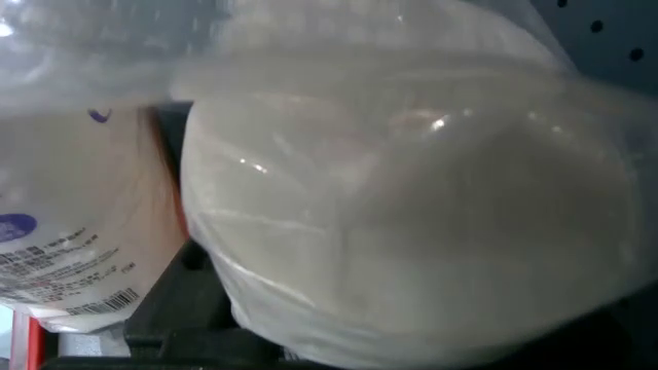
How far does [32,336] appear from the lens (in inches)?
6.72
